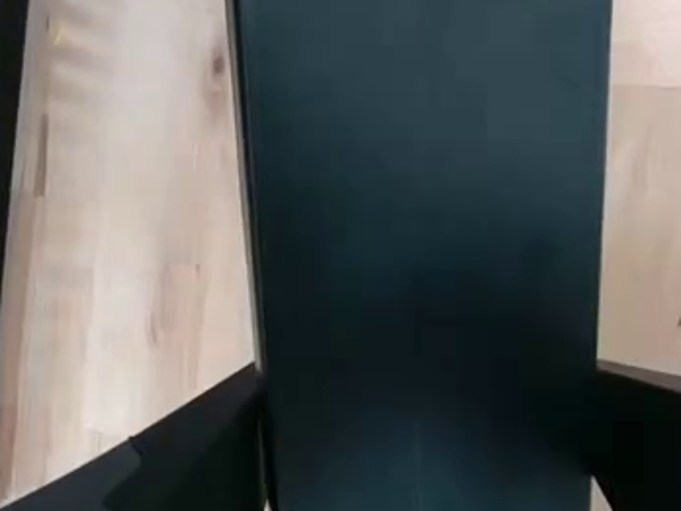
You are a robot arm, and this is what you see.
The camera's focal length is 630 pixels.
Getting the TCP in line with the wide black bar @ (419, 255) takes zero centimetres left and three centimetres up.
